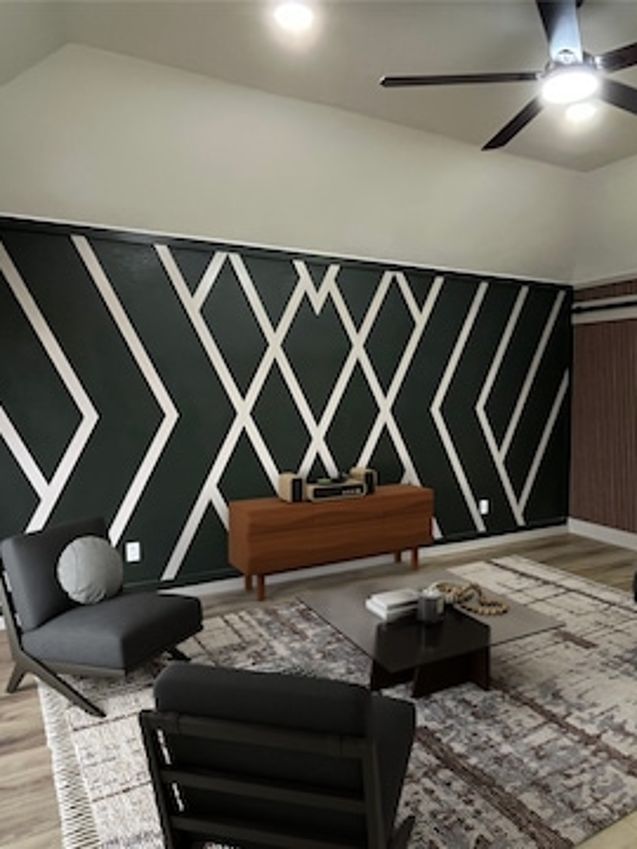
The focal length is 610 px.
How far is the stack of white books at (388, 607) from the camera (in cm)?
305.0
